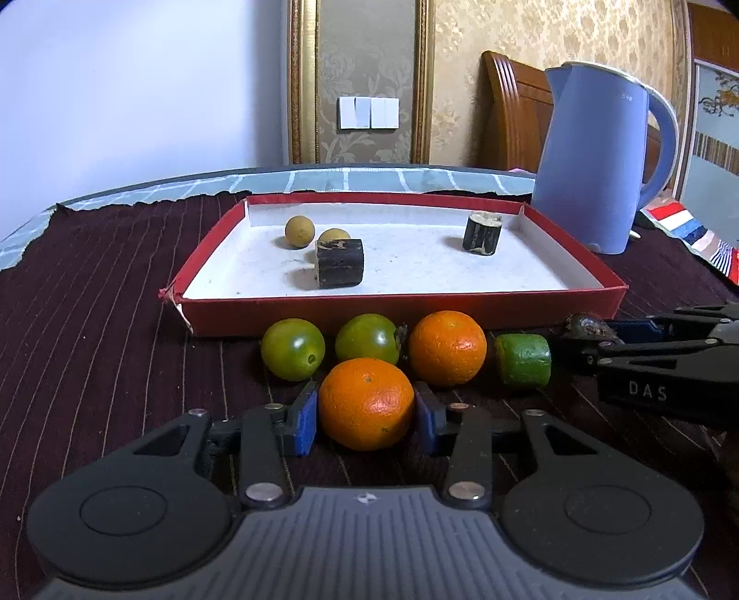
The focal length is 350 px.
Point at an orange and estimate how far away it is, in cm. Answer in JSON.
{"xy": [365, 396], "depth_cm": 13.0}
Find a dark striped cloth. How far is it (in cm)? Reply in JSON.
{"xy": [98, 363], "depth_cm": 18.0}
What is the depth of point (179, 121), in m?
0.730
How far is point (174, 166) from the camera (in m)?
0.792
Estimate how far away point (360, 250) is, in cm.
24.3
